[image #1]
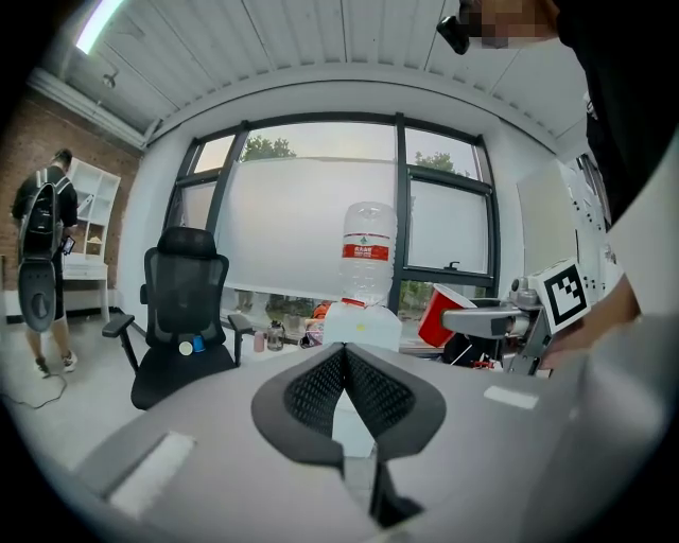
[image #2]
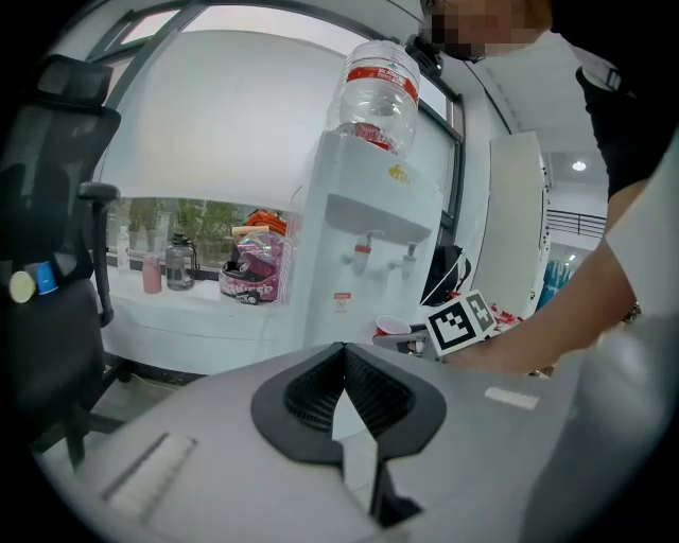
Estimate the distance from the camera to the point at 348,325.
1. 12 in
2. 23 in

1.

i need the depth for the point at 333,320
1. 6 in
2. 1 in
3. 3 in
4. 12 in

4.

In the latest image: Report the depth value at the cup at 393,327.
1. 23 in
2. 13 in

2.

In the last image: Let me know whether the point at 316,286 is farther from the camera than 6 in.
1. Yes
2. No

1.

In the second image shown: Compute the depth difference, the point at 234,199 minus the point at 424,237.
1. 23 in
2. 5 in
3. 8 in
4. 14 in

4.

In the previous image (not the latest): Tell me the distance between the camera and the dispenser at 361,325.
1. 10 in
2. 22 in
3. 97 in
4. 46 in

2.

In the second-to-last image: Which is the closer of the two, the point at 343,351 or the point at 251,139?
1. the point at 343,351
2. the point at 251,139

1.

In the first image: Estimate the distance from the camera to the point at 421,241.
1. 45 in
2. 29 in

1.

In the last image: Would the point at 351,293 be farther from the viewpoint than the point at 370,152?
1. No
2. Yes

2.

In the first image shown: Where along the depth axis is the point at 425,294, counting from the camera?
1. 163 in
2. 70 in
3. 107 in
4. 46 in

4.

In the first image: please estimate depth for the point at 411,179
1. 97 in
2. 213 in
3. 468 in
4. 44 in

4.

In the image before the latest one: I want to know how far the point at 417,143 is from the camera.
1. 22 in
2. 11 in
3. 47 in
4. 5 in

3.

